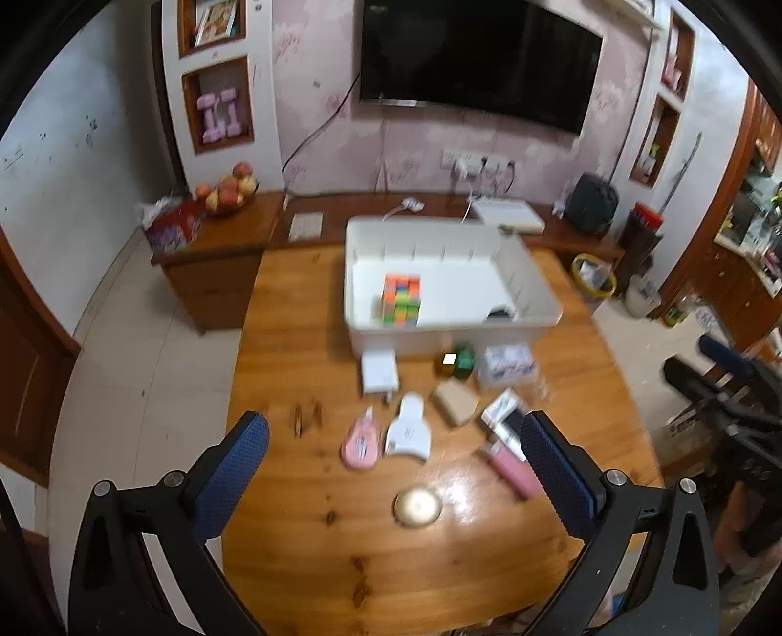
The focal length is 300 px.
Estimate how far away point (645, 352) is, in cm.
128.3
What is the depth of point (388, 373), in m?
0.382
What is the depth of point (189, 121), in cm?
76.7
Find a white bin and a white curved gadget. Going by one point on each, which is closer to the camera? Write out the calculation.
White bin: pixel (473, 270), depth: about 56.2 cm
White curved gadget: pixel (408, 436), depth: about 33.8 cm
Compare the depths: 33.8 < 56.2
Closer: white curved gadget
